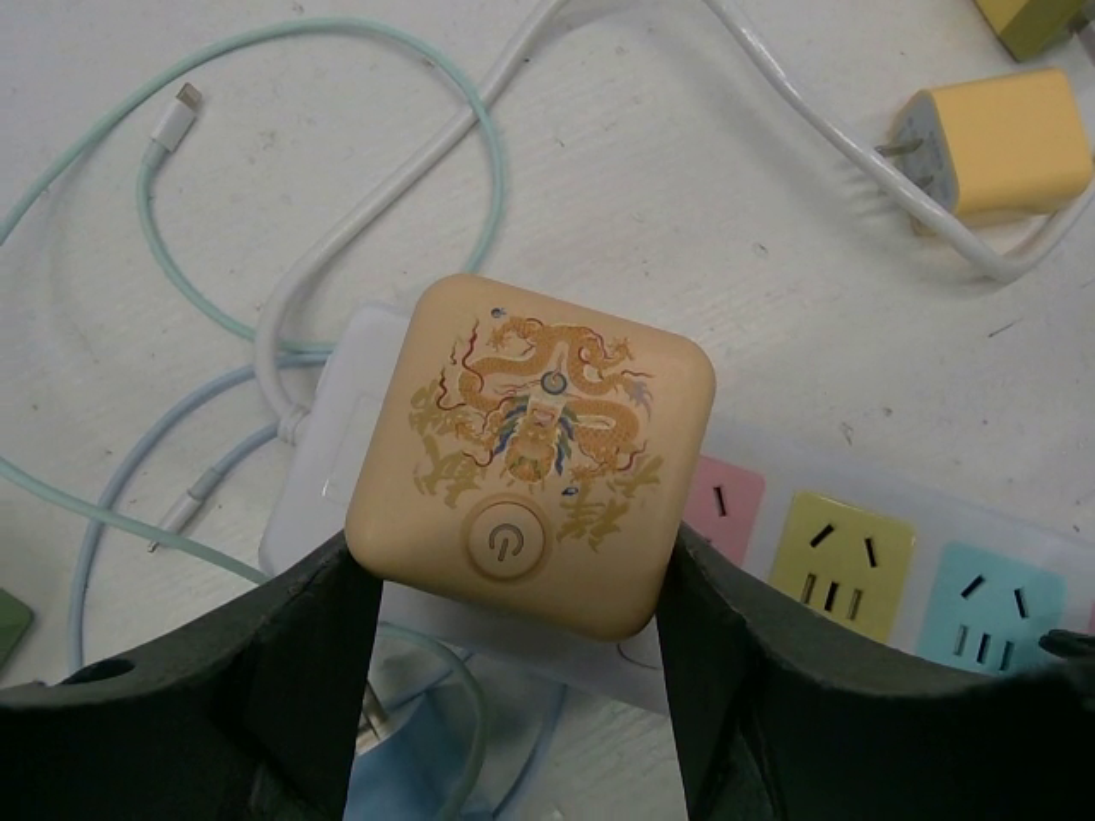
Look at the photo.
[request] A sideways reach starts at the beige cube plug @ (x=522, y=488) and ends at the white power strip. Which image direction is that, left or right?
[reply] right
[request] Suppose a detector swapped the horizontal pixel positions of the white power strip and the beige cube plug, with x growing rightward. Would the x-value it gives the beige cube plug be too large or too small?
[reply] too large
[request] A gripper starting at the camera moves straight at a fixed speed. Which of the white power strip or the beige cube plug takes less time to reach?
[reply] the beige cube plug
